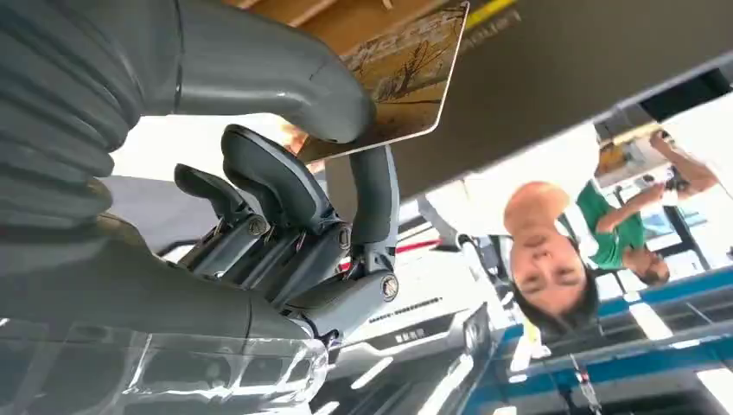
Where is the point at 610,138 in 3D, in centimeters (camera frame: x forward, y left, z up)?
(232.1, -152.4, 44.8)

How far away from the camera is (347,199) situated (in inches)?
12.75

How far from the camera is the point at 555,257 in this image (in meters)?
0.781

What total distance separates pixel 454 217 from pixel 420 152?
2.195 feet

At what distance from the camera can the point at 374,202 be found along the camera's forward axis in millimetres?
140

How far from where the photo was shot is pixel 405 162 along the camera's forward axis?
0.311 metres

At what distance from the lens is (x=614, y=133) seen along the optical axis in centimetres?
231.9

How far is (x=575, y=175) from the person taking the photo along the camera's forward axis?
2.768 ft

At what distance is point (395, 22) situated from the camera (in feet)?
0.799

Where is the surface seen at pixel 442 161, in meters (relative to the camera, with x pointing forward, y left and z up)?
(0.295, -0.060, 0.039)

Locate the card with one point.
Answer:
(406, 73)

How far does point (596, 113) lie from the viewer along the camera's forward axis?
247 mm
